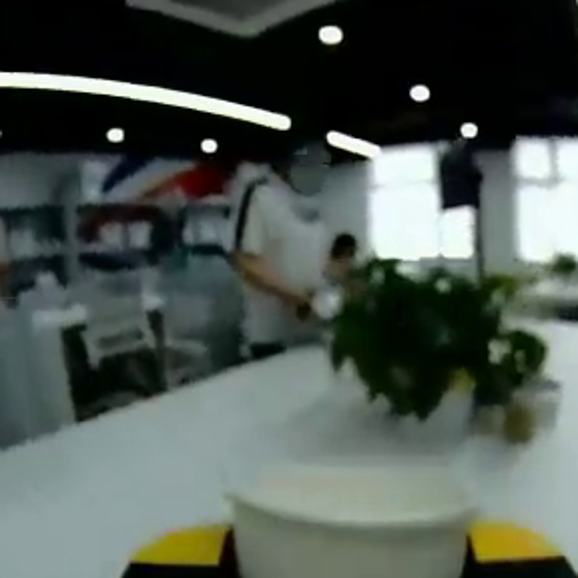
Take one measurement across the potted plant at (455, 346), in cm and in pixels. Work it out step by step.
Real size ≈ 35.9 cm
Edges: (331, 325), (543, 361)
Size in the image = sqrt((543 - 331)^2 + (361 - 325)^2) = 215 px
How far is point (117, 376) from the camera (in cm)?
254.8
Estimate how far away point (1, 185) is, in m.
3.42
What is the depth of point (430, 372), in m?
0.64
